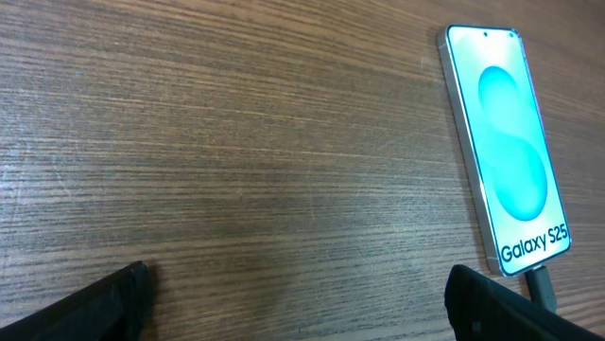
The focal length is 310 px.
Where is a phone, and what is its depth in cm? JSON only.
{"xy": [526, 235], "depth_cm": 17.4}
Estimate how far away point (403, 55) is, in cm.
16.7
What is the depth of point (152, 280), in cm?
10.2
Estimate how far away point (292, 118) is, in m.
0.132
